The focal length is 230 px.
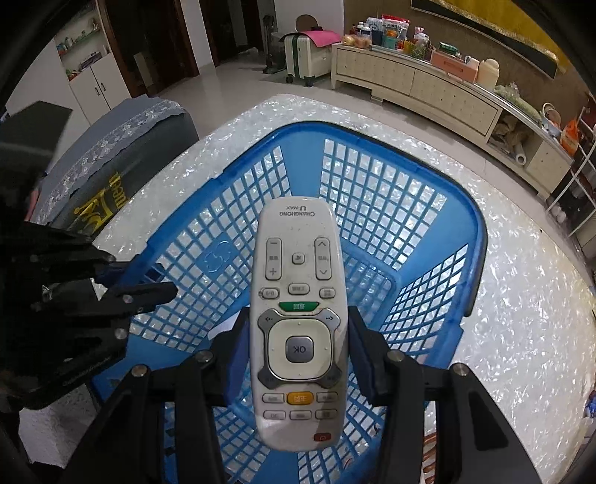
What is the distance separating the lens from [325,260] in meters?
0.113

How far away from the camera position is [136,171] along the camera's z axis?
54.3 centimetres

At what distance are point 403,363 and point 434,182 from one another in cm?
13.1

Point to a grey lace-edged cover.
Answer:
(111,159)

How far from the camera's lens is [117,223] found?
1.019 ft

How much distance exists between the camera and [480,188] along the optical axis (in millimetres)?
305

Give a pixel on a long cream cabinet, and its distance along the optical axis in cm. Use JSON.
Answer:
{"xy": [428, 86], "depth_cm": 92.5}

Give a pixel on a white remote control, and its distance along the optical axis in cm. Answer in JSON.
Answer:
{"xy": [298, 260], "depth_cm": 11.2}

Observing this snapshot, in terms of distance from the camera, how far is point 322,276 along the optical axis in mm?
109

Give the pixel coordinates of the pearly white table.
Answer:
(522, 335)

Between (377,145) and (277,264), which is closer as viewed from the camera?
(277,264)

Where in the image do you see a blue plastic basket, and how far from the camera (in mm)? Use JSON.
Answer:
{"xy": [480, 238], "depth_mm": 112}

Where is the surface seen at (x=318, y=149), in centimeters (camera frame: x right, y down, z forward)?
(1.6, -9.1, 18.4)

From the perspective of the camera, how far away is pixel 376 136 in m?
0.368

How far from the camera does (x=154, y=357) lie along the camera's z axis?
6.20 inches

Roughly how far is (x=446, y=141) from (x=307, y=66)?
1.105 m

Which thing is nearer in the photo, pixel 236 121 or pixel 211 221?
pixel 211 221

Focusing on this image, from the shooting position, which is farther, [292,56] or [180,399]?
[292,56]

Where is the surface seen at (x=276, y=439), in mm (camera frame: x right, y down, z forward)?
(-11, 87, 81)

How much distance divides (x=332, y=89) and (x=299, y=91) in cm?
24.8

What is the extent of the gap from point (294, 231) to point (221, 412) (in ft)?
0.634

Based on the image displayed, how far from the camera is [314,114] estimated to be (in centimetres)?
40.9
